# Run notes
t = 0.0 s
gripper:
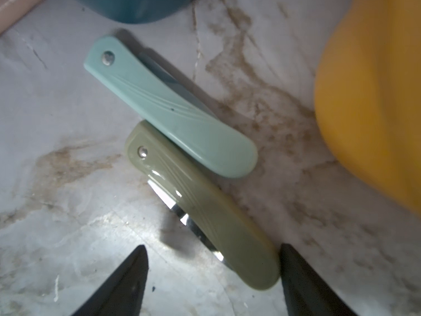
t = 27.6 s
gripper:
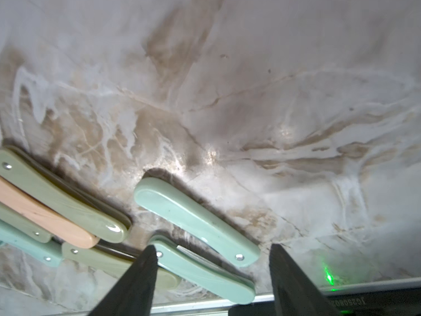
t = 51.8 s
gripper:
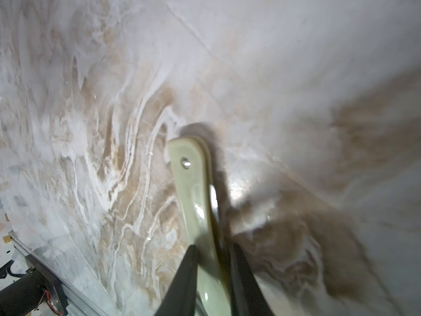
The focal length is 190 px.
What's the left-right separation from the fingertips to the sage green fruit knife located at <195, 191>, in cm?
left: 1.0 centimeters

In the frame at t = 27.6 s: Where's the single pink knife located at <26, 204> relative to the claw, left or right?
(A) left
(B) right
A

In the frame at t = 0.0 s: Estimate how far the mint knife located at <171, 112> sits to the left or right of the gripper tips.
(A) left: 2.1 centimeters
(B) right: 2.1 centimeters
A

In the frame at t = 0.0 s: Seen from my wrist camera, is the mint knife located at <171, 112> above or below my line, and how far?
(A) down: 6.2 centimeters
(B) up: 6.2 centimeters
B

